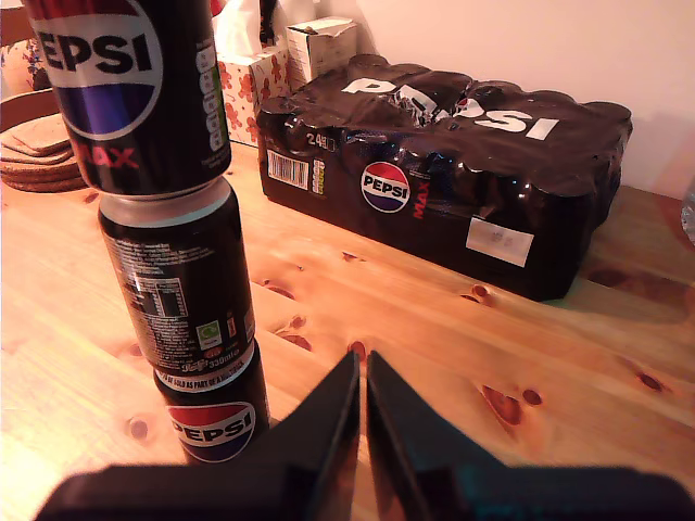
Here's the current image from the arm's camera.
> Please tell me the depth of pixel x=217, y=271 as seen from the camera.
In this image, the depth of pixel x=217, y=271 is roughly 24.1 cm.
> I want to know how far pixel x=217, y=271 is from the shrink-wrapped multipack at x=456, y=163.
The straight-line distance between pixel x=217, y=271 and the shrink-wrapped multipack at x=456, y=163 is 30.5 cm.
> Please estimate how far pixel x=436, y=446 lies from pixel x=307, y=326.
Measured in 3D, the distance from pixel x=436, y=446 to pixel x=307, y=326 is 39.0 cm.
> Which of pixel x=436, y=446 and pixel x=421, y=350 is at the greater distance from the camera?
Comparing pixel x=436, y=446 with pixel x=421, y=350, the object at greater depth is pixel x=421, y=350.
> camera to the shrink-wrapped multipack at x=456, y=163 distance pls
The photo places the shrink-wrapped multipack at x=456, y=163 at a depth of 47.7 cm.
> Where along the depth axis is pixel x=411, y=213, counting from the camera?
Pixel x=411, y=213 is at a depth of 52.3 cm.
